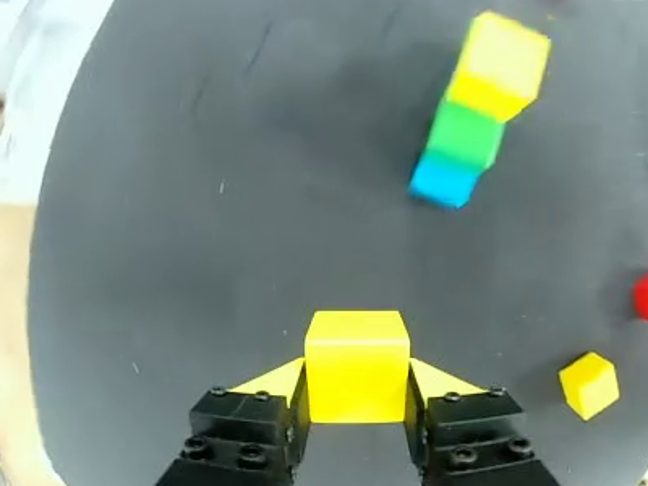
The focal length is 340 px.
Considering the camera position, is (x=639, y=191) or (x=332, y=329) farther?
(x=639, y=191)

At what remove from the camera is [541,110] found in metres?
0.178

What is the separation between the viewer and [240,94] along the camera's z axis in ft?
0.709

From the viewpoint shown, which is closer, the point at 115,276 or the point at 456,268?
the point at 456,268

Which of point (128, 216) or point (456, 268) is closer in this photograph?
point (456, 268)

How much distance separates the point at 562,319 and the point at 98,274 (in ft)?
1.173

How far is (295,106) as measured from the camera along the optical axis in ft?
0.686

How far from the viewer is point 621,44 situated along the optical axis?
15.7 cm

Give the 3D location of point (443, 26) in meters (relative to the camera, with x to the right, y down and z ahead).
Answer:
(0.078, -0.147, 0.187)

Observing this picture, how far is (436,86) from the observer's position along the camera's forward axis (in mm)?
191

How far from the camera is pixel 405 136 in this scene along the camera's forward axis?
197mm

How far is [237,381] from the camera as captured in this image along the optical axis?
22.4 centimetres

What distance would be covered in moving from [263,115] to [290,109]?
19 mm

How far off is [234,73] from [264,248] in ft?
0.416

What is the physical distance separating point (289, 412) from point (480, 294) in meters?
0.153

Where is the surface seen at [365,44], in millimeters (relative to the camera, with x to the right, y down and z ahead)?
(25, -132, 199)

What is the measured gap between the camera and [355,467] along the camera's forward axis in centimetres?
21.0

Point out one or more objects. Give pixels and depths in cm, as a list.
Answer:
- yellow cube (357, 360): 9.8 cm
